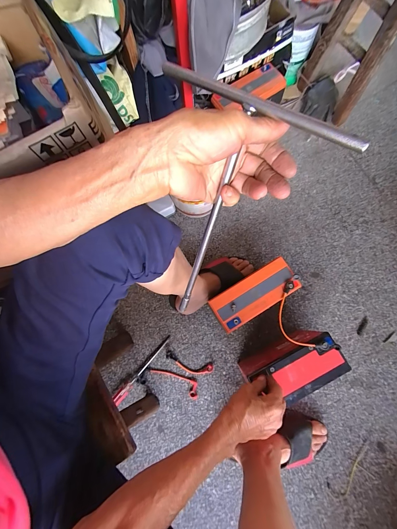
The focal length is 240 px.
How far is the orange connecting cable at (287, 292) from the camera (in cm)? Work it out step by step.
Endpoints: (294, 275), (339, 350)
Real size ≈ 16.7 cm
Apparent size = √((339 - 294)² + (350 - 275)²) = 87 px
Depth = focal length × real size / apparent size = 240 × 16.7 / 87 = 46.1 cm
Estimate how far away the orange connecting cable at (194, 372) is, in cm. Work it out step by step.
Endpoints: (166, 357), (213, 371)
Real size ≈ 12.1 cm
Apparent size = √((213 - 166)² + (371 - 357)²) = 49 px
Depth = focal length × real size / apparent size = 240 × 12.1 / 49 = 59.3 cm
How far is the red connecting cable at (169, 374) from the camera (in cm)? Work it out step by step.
Endpoints: (143, 373), (197, 389)
Real size ≈ 13.8 cm
Apparent size = √((197 - 143)² + (389 - 373)²) = 56 px
Depth = focal length × real size / apparent size = 240 × 13.8 / 56 = 59.1 cm
